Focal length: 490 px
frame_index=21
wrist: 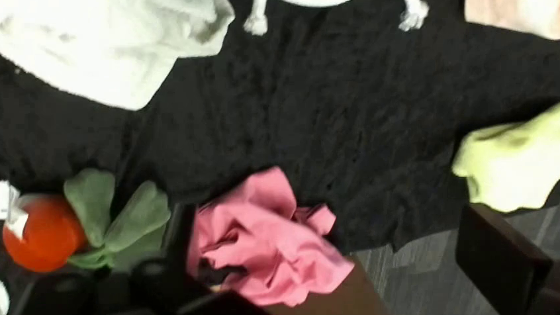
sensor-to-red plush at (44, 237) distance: 42.4 centimeters
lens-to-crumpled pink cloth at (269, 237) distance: 53.6 centimeters
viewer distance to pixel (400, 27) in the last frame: 48.0 centimeters
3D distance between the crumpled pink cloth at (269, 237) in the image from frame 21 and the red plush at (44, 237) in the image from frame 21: 23.1 centimeters
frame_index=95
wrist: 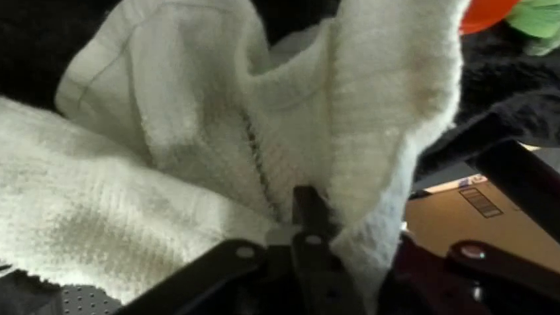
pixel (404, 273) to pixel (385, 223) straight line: 1.7 centimeters
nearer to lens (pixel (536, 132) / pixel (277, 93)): pixel (277, 93)
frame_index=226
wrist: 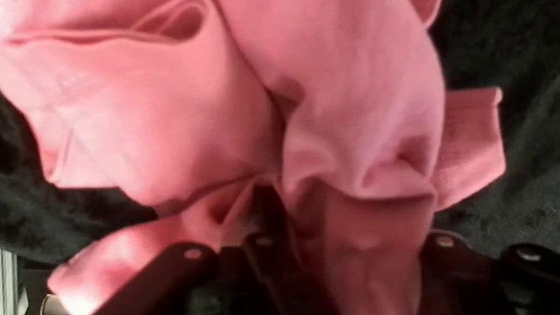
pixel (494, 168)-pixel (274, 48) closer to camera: pixel (274, 48)
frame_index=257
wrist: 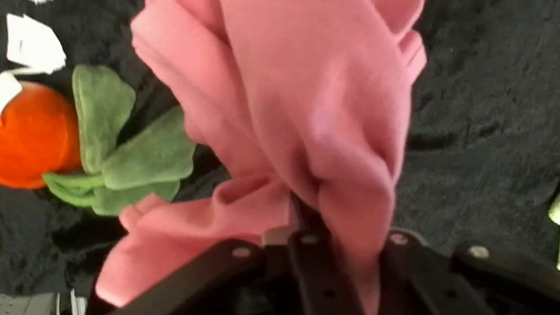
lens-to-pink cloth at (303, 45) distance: 11.9 centimeters
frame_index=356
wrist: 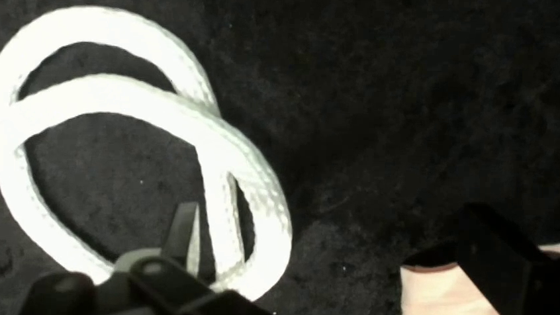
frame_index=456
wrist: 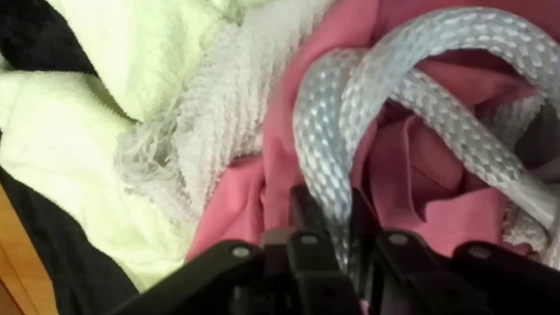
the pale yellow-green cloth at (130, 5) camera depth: 22.1 centimeters
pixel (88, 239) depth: 36.7 centimeters
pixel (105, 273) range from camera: 37.8 centimeters
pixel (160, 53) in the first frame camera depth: 39.2 centimeters
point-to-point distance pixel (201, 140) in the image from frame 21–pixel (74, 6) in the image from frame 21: 20.4 centimeters
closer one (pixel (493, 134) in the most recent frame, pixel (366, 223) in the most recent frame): pixel (366, 223) in the most recent frame
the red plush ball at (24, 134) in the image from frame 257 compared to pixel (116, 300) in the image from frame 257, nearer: pixel (116, 300) in the image from frame 257
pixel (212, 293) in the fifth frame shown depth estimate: 9.8 centimeters
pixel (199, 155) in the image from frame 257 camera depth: 40.2 centimeters
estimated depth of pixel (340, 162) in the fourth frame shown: 12.4 centimeters
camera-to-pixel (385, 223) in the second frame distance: 12.5 centimeters
